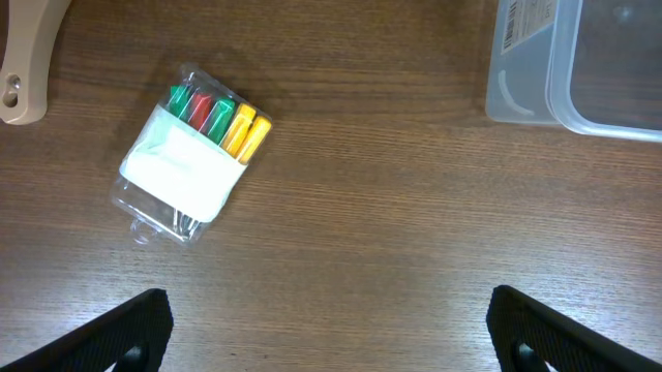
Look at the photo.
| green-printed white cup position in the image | can't see any green-printed white cup |
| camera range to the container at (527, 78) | 177 mm |
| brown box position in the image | no brown box in view |
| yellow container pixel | not found |
